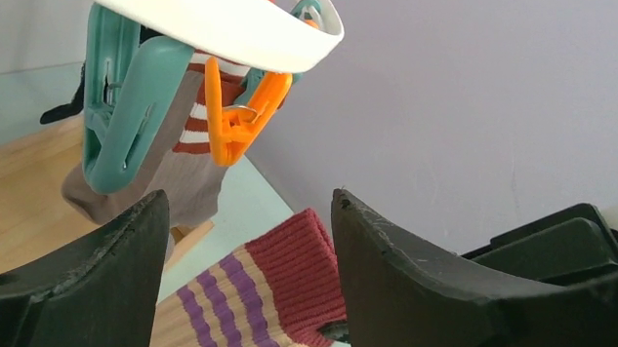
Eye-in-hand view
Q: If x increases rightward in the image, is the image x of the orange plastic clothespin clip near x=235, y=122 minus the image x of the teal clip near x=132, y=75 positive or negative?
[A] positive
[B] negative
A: A
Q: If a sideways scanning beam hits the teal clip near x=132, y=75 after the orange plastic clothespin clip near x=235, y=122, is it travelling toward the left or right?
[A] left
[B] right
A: A
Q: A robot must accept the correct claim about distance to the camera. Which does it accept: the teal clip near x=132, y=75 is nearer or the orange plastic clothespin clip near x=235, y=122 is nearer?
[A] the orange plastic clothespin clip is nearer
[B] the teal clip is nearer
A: B
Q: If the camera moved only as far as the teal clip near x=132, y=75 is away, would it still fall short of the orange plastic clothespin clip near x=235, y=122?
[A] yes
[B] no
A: A
